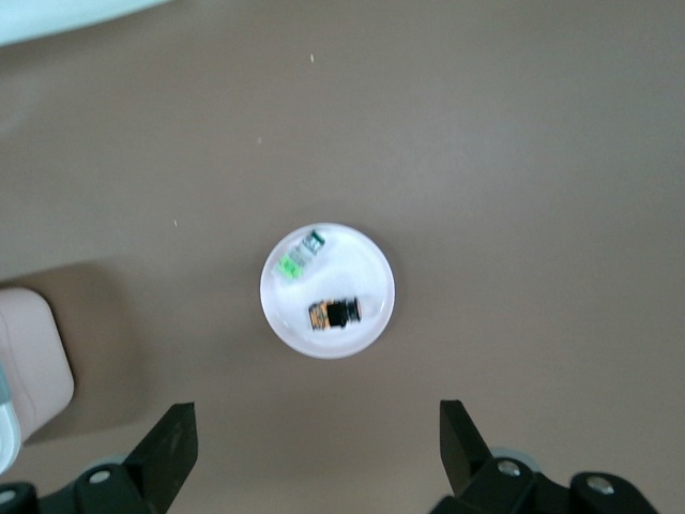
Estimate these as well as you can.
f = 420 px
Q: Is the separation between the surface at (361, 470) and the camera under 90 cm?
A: Yes.
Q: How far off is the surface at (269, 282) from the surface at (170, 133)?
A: Just about 0.248 m.
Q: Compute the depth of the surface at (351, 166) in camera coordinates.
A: Close to 0.560 m.
